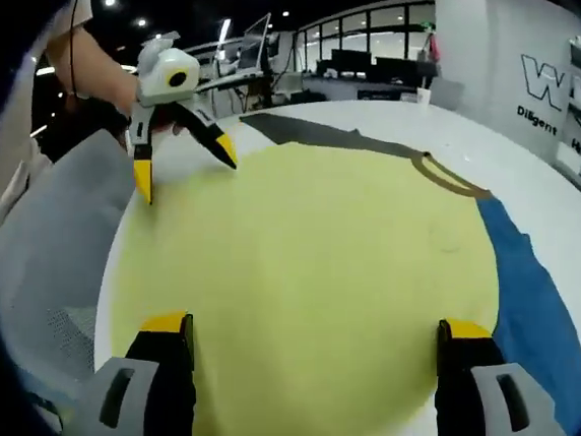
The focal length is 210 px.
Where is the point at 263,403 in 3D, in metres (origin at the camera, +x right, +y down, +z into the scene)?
(-0.017, 0.097, 0.081)

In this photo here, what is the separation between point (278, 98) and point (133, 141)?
171.98 inches

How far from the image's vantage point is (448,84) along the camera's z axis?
1.45 metres

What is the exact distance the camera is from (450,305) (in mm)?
106

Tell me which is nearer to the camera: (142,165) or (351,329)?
(351,329)

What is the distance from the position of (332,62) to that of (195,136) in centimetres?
281.7

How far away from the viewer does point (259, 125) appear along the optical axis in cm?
47.1

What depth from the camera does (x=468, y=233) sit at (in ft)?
0.49

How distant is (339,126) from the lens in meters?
0.42

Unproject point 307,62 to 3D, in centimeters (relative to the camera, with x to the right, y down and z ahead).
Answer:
(39.1, -473.6, 531.2)

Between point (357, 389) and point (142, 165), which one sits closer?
point (357, 389)

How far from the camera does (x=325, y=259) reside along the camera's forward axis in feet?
0.51

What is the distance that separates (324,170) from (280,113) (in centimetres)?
39.5

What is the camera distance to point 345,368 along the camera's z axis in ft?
0.30

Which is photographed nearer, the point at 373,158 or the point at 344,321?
the point at 344,321

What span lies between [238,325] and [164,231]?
0.14m

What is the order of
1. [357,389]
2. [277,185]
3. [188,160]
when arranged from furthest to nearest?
1. [188,160]
2. [277,185]
3. [357,389]

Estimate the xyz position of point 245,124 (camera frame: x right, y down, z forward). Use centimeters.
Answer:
(-11.7, -23.4, 49.9)

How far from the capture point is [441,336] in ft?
0.27

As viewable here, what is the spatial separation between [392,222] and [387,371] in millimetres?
128

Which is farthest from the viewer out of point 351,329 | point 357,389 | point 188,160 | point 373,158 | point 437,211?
point 188,160

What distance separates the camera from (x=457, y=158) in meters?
0.29

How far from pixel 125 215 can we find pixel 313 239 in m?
0.26
